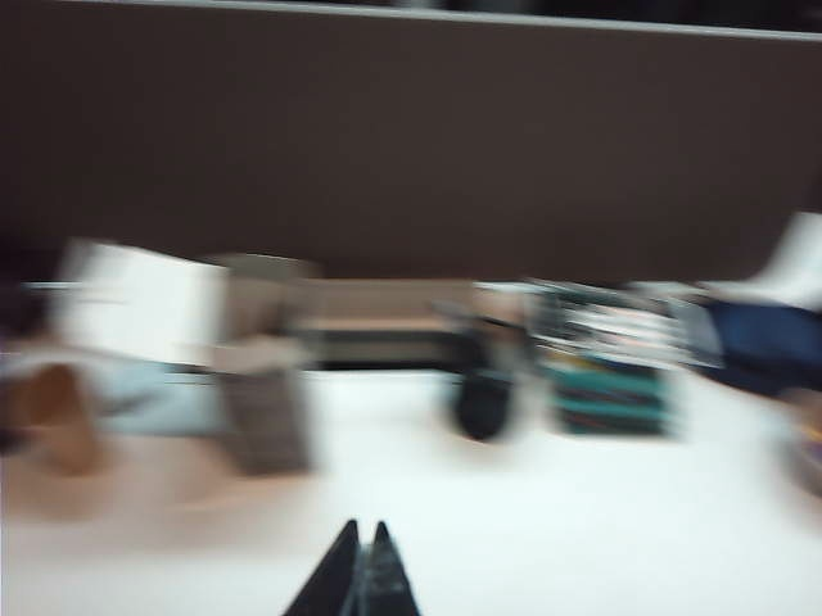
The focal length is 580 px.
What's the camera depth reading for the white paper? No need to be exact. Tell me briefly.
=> Around 0.48 m.
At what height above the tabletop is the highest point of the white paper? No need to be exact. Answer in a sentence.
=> Its top is 0.20 m up.
